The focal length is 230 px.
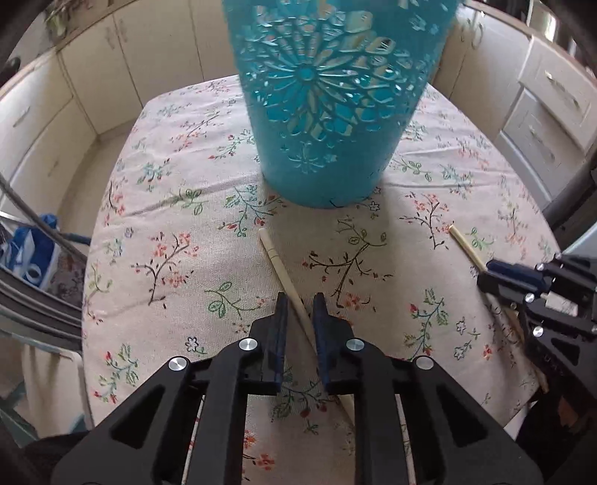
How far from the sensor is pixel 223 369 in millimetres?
61

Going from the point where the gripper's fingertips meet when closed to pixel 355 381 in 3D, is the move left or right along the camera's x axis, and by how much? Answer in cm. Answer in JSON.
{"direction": "right", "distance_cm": 1.9}

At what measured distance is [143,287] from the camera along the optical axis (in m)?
0.127

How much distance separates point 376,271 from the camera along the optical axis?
14.0 cm

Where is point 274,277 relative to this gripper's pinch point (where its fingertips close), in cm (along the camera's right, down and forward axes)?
(-1.3, -1.4, 0.6)

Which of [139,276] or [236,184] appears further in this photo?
[236,184]

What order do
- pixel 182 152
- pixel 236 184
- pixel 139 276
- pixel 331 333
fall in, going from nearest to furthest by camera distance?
pixel 331 333 < pixel 139 276 < pixel 236 184 < pixel 182 152

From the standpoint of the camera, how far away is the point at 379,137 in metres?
0.105

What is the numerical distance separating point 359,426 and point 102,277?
0.612 ft

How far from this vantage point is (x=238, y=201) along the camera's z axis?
163mm

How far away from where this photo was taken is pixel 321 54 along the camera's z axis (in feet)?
0.211

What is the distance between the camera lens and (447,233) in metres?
0.155

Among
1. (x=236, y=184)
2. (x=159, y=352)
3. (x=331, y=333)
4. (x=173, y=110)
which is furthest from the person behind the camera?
(x=173, y=110)

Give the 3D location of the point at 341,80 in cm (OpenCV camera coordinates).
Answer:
(1.8, -6.4, 7.3)

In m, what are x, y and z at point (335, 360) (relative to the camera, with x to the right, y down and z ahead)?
(0.014, 0.042, 0.073)

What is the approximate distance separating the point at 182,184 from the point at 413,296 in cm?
19.3

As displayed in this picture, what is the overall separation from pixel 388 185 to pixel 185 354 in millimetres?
192

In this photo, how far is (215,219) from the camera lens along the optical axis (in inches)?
6.13

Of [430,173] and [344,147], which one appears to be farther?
[430,173]

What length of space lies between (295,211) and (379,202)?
0.065 m

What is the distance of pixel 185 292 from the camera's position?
128 mm

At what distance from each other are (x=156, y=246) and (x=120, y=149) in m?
1.207

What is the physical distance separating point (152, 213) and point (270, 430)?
0.566 feet

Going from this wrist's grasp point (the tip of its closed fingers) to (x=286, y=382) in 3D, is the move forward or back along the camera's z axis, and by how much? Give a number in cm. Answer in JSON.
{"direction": "back", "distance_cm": 2.4}

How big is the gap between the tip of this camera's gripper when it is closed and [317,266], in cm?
2.6

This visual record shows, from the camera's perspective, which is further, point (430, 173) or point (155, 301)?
point (430, 173)

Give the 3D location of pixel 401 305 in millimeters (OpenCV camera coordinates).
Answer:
(65, 39, 128)
